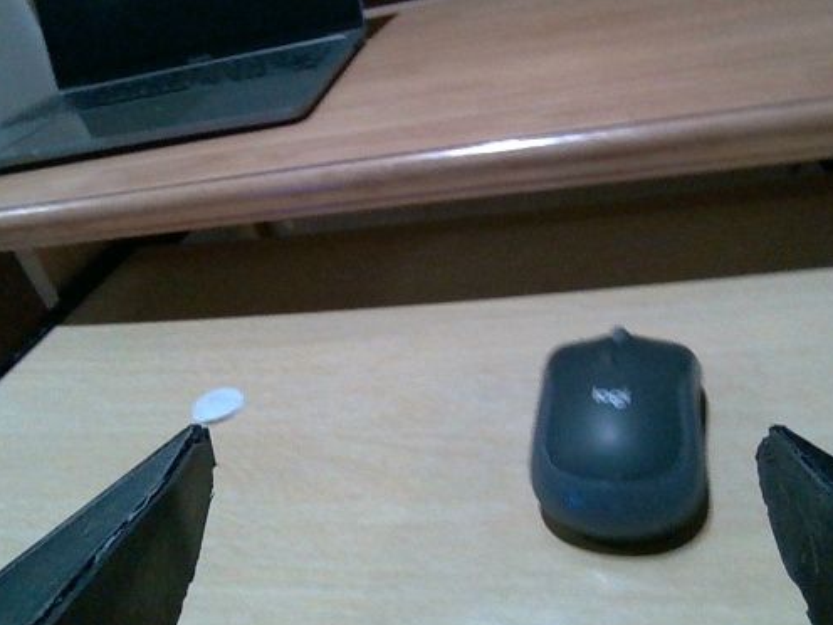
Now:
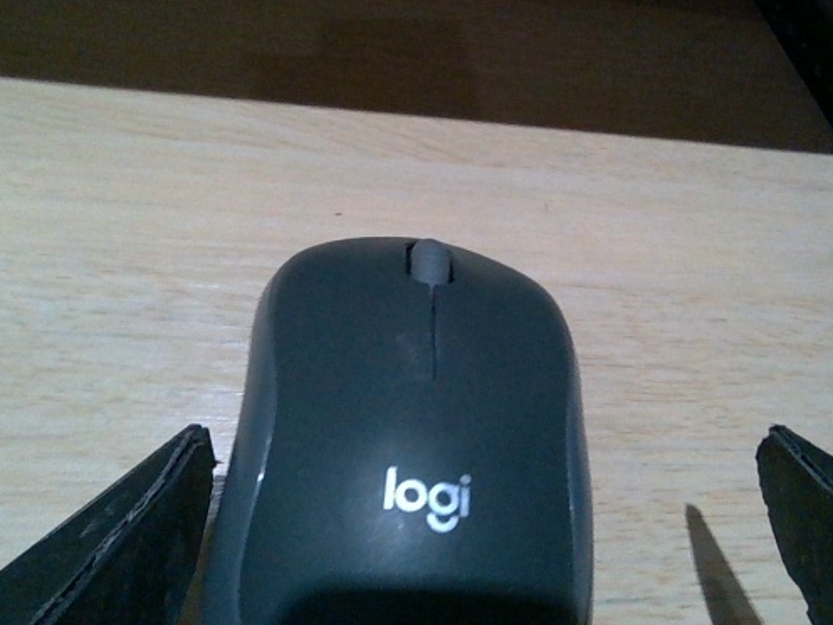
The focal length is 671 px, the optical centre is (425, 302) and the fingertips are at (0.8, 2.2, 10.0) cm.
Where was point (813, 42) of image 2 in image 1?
out of view
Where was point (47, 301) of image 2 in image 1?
[450, 387]
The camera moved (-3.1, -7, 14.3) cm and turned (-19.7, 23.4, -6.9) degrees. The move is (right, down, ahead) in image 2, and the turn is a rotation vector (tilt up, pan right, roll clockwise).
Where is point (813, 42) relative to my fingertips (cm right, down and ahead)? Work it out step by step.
In image 1: out of view, so can't triangulate
Estimated depth ≈ 23.1 cm
Right of the camera ≈ 13.5 cm
Down from the camera ≈ -9.0 cm
From the fingertips = (right, down, depth) − fingertips = (13.5, -9.0, 23.1) − (0.8, 2.2, 10.0) = (12.7, -11.2, 13.1) cm
Would the fingertips close on that exact spot? no
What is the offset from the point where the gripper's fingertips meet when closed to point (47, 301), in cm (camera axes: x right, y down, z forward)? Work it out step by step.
In image 1: (450, 387)
Lens distortion: small
Without the rotation = (450, 387) rotated by (19.7, -23.4, 6.9) degrees = (163, 133)
Parallax in y = 133 − 301 = -168 px
Pixels from centre = 133 − 302 = -169 px
Depth = (focal length × move down − pixels from centre × move ahead) / parallax = (671 × (-7) − (-169) × 14.3) / (-168) = (-4697 − (-2416.7)) / (-168) = -2280.3 / (-168) = 13.6 cm
Right of the camera = (x − centre x) × depth / focal length = (47 − 425) × 13.6 / 671 = -7.7 cm
Down from the camera = (y − centre y) × depth / focal length = (301 − 302) × 13.6 / 671 = 0.0 cm
From the fingertips = (right, down, depth) − fingertips = (-7.7, 0.0, 13.6) − (0.8, 2.2, 10.0) = (-8.5, -2.2, 3.6) cm
Would the fingertips close on that exact spot? no
